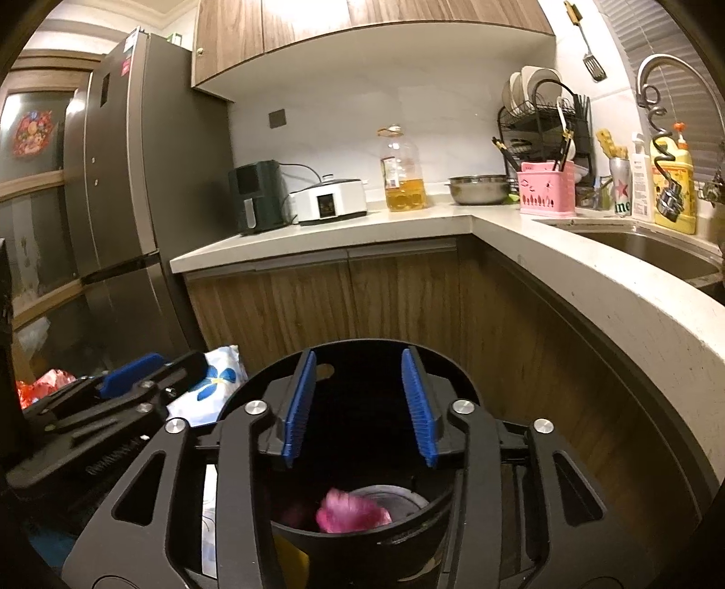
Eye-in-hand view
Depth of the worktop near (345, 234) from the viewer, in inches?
27.8 inches
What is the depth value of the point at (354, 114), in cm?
108.3 centimeters
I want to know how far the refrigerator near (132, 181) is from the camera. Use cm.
61.8 centimeters
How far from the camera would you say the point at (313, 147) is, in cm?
115.7 centimeters
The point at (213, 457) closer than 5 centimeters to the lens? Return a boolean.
False
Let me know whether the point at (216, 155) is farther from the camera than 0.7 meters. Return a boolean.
True
